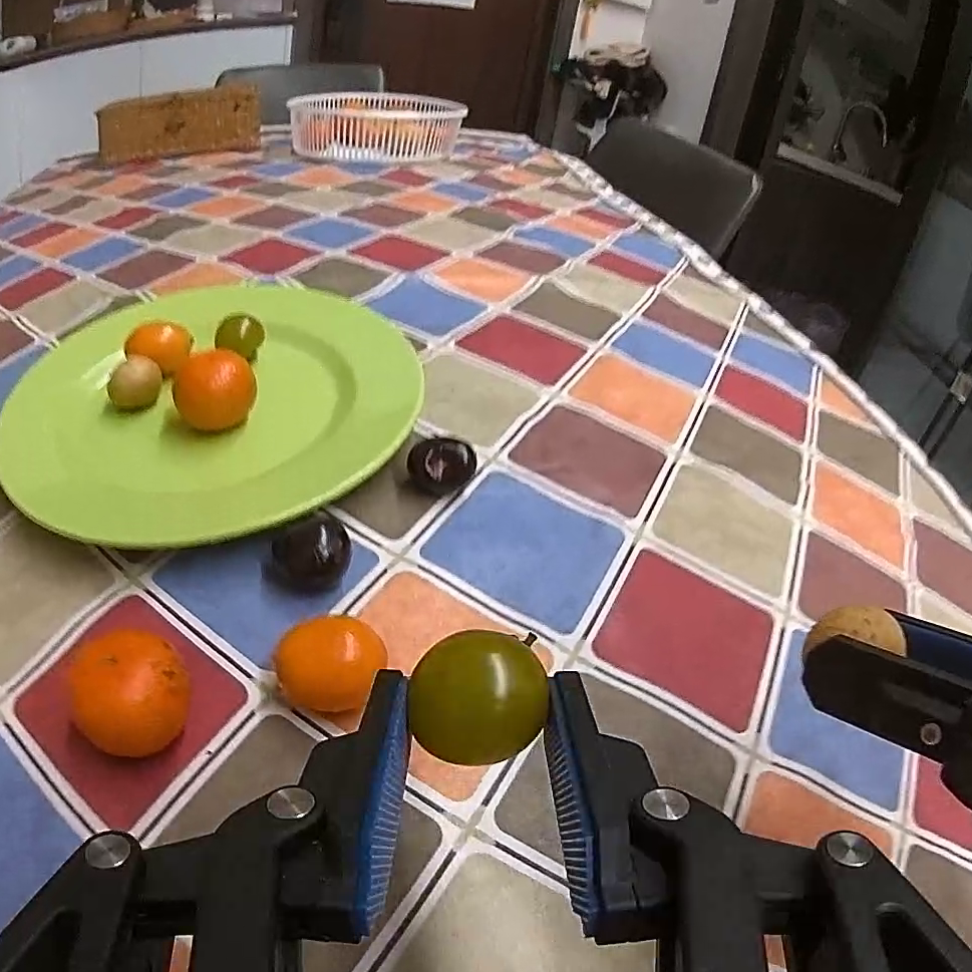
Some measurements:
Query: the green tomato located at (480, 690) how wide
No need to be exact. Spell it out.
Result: three centimetres
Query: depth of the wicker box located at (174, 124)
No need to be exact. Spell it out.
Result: sixty-six centimetres
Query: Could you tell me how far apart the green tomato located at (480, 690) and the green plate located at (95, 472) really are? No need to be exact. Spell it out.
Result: twenty-one centimetres
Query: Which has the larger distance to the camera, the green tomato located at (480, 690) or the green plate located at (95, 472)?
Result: the green plate
